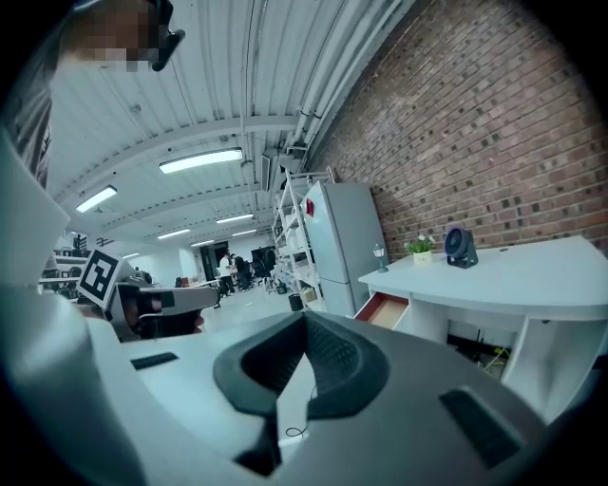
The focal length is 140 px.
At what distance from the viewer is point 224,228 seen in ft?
13.549

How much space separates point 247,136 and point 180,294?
251.3cm

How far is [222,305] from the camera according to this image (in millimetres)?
3527

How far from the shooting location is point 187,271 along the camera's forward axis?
4007mm

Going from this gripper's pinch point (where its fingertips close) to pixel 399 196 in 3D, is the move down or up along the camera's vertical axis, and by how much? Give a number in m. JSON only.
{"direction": "up", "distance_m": 0.434}

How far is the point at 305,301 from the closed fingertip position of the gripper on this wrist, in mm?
2278

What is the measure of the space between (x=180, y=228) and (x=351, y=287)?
512.5cm

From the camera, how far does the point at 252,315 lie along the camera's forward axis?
2524 millimetres

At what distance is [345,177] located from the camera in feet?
5.371

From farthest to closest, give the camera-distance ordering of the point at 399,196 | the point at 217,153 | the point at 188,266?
the point at 188,266
the point at 217,153
the point at 399,196

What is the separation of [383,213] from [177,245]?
5733 mm

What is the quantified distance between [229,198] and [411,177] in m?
3.936

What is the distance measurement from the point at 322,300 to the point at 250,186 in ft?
10.146

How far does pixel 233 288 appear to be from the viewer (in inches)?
170.41

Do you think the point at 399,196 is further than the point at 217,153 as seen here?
No

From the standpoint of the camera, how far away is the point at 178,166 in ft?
4.877

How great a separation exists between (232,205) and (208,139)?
238.7 centimetres

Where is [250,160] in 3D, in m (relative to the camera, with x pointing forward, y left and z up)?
(1.972, 0.810, 1.258)

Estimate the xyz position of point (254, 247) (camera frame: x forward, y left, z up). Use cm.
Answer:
(433.1, 151.6, -15.3)

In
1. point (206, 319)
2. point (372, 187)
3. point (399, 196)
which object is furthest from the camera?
point (206, 319)

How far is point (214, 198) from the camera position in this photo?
308.6cm

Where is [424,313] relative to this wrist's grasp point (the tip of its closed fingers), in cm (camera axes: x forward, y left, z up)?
(46.2, -63.4, -31.7)

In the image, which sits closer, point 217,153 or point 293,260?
point 217,153

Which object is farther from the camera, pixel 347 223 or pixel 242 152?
pixel 242 152

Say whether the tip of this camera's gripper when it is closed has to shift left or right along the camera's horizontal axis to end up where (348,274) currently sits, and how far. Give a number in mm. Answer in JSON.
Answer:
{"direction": "right", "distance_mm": 359}

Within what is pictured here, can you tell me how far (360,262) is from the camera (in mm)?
1124

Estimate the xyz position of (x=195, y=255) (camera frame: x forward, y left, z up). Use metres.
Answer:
(4.125, 3.580, -0.448)
